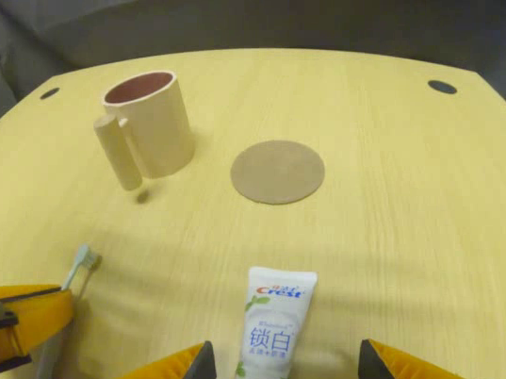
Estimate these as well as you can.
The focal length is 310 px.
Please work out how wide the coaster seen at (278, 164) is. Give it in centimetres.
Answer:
9.4 centimetres.
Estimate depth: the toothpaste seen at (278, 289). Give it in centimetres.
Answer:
21.2 centimetres.
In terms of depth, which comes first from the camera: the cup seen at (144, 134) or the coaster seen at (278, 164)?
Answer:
The cup.
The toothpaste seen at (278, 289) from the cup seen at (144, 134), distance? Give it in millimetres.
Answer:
207 millimetres.
